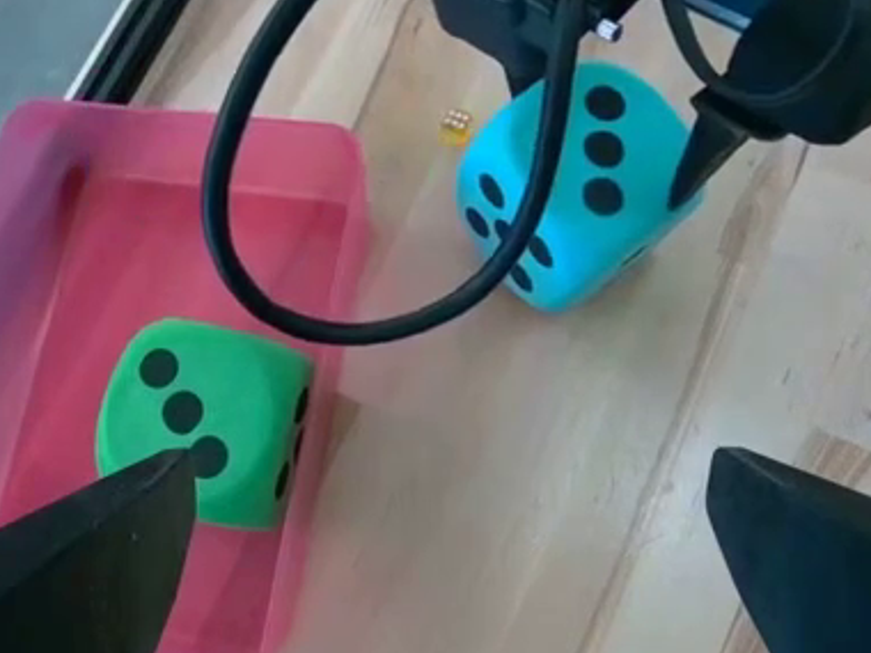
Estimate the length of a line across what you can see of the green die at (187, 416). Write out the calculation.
Physical size ≈ 8.3 cm
Edges: (105, 393), (299, 448)
Size in the image = √((299 − 105)² + (448 − 393)²) = 202 px
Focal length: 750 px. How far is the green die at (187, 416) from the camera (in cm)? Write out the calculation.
Distance = focal length × physical size ÷ size in the image = 750 × 8.3 ÷ 202 = 30.8 cm
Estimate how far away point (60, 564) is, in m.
0.07
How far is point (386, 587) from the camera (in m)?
0.35
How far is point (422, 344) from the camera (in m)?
0.38
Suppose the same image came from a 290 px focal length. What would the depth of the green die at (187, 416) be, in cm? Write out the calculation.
Distance = focal length × physical size ÷ size in the image = 290 × 8.3 ÷ 202 = 11.9 cm
